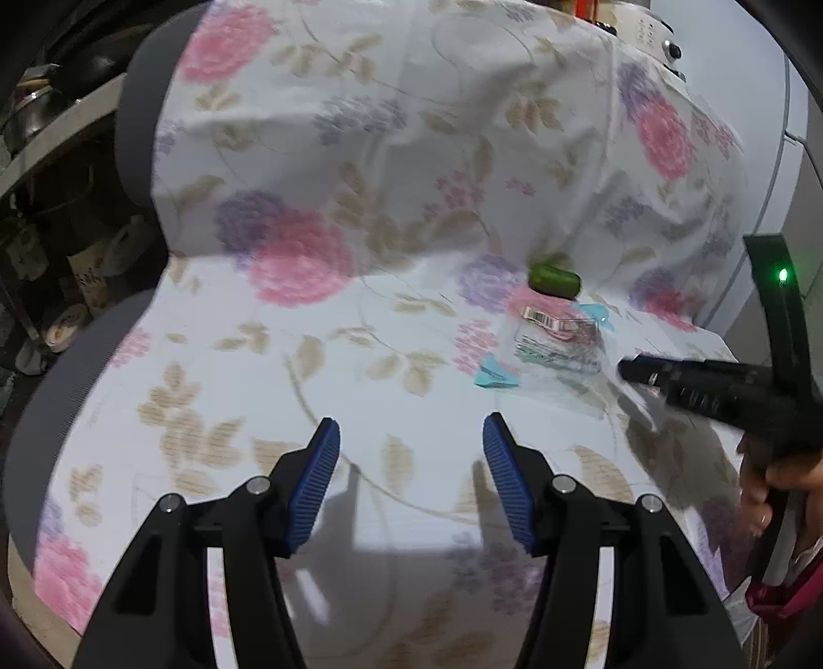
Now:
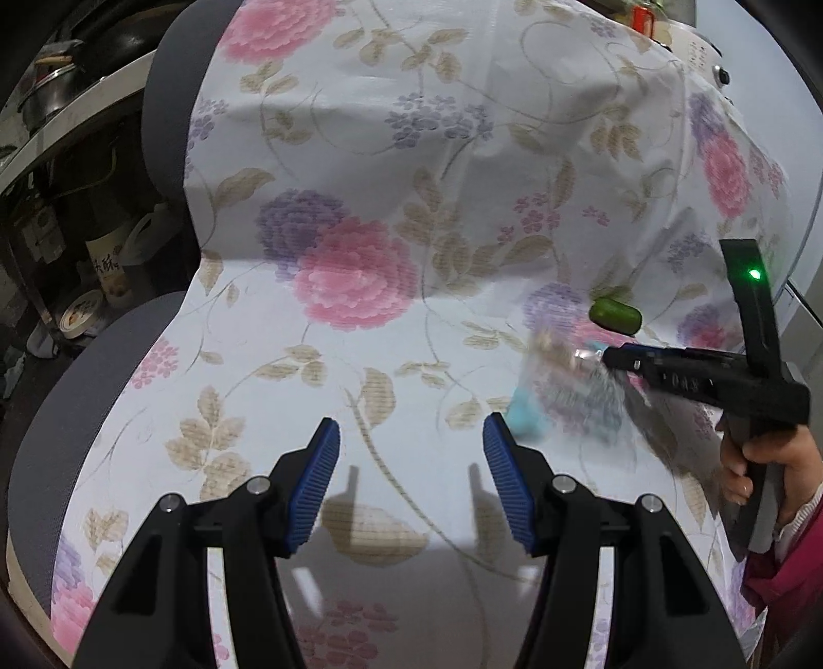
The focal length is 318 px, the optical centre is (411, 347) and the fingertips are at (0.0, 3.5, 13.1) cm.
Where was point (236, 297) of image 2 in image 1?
[199, 287]
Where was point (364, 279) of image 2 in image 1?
[308, 264]
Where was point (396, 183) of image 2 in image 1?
[326, 176]
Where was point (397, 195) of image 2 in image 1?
[328, 187]
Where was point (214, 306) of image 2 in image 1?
[180, 296]
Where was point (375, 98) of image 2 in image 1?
[303, 105]
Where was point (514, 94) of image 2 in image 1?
[424, 85]
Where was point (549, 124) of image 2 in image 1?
[460, 108]
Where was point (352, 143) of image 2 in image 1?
[286, 146]
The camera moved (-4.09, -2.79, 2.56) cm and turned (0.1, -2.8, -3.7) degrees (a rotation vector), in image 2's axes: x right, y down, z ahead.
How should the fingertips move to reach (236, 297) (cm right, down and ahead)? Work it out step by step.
Same point in image 1: (199, 287)
Lens distortion: too large to triangulate
Depth by eye ~ 24.6 cm
Right of the camera ~ -15.3 cm
Down from the camera ~ -4.4 cm
Offset = (right, down, depth) - fingertips = (-15.3, -4.4, 24.6) - (0.0, 3.5, 13.1) = (-15.3, -7.9, 11.5) cm
Between the fingers? no
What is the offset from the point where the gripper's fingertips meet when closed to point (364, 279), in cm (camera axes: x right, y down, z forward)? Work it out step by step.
Same point in image 1: (308, 264)
Lens distortion: too large to triangulate
Depth by eye ~ 27.2 cm
Right of the camera = (x - centre x) * depth / focal length = (364 - 411) * 27.2 / 318 = -4.0 cm
Down from the camera = (y - centre y) * depth / focal length = (279 - 347) * 27.2 / 318 = -5.8 cm
Offset = (right, down, depth) - fingertips = (-4.0, -5.8, 27.2) - (0.0, 3.5, 13.1) = (-4.0, -9.3, 14.1) cm
Between the fingers? no
